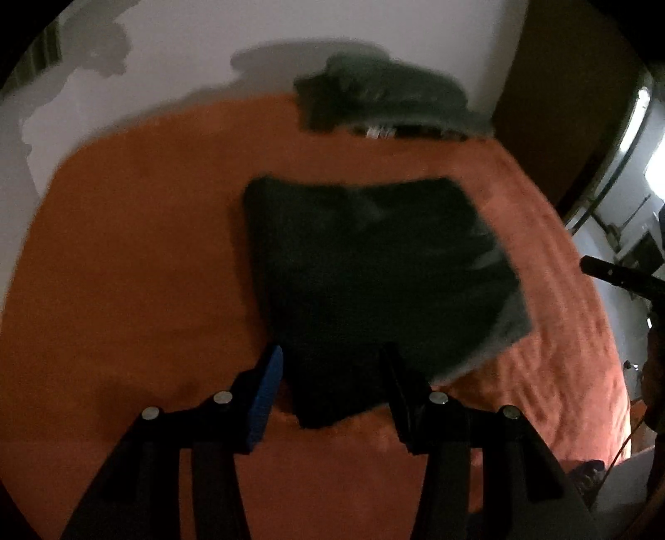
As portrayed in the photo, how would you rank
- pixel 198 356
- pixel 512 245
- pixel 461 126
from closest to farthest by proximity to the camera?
pixel 198 356
pixel 512 245
pixel 461 126

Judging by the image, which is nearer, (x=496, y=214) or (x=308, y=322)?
(x=308, y=322)

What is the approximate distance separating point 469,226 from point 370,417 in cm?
26.8

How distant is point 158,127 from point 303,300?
647 mm

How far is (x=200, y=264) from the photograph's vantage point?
0.921 feet

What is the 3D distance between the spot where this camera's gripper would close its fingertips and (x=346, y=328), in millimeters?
98

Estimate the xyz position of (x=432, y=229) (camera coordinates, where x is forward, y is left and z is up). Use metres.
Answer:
(0.300, -0.126, 0.062)

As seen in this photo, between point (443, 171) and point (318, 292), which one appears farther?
point (443, 171)

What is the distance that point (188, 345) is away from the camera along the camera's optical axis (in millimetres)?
229

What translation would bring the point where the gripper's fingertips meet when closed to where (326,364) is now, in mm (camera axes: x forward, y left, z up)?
(77, 4, -38)

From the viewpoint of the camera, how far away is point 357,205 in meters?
0.314

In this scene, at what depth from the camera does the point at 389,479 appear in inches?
7.02

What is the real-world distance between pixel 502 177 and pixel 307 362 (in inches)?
22.91

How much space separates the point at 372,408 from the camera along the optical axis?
7.52 inches

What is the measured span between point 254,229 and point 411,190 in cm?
22.2

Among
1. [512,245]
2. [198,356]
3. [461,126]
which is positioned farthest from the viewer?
[461,126]

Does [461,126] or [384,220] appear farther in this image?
[461,126]

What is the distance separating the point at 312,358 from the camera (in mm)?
210

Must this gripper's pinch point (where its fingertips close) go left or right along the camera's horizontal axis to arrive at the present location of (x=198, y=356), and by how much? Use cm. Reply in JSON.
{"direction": "left", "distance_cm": 13.5}

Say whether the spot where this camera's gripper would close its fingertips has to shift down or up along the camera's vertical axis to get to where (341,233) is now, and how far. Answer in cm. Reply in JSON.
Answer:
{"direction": "up", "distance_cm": 8.5}

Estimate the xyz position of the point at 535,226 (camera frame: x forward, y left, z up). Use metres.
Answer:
(0.397, -0.425, 0.108)

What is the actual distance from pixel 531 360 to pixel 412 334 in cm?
21.2

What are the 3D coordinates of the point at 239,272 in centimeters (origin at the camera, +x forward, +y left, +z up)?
(28.0, 10.6, 0.7)

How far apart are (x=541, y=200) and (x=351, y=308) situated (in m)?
0.590

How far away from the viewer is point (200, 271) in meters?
0.276

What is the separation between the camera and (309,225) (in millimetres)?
288

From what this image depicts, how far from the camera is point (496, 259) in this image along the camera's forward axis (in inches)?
11.00
